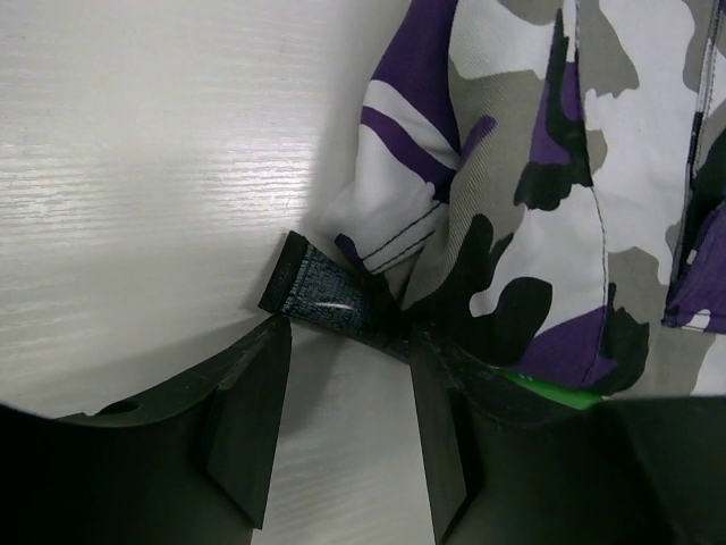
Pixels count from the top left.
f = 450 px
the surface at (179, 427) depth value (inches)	2.6
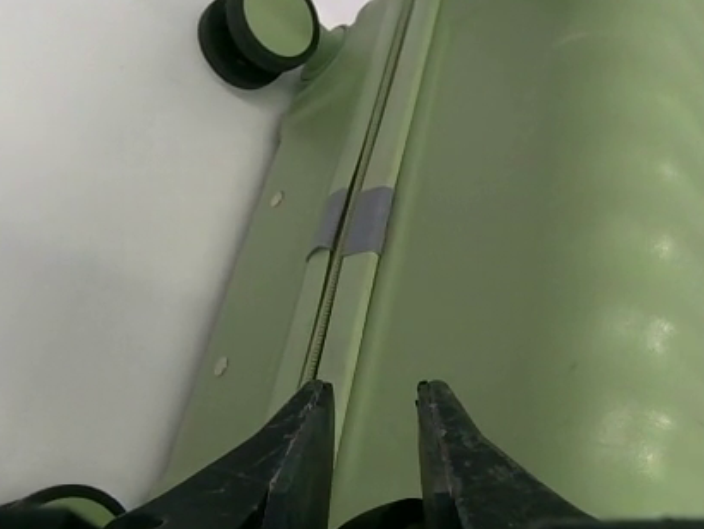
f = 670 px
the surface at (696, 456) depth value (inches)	7.4
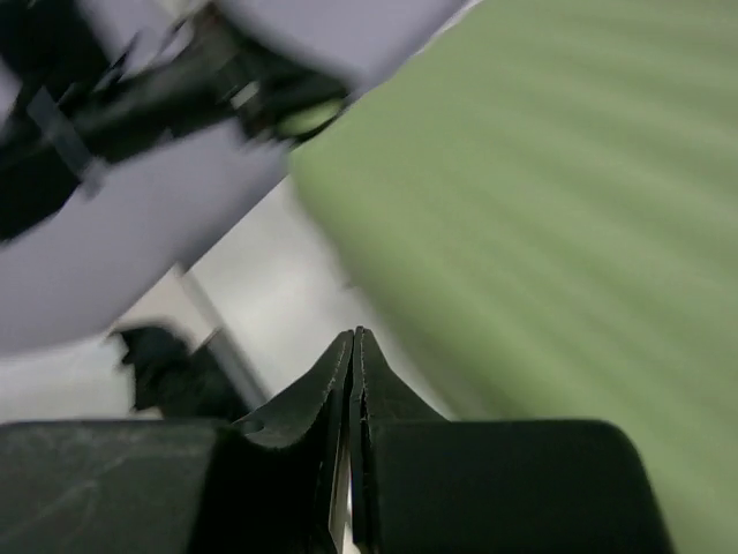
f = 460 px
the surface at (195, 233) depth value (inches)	27.3
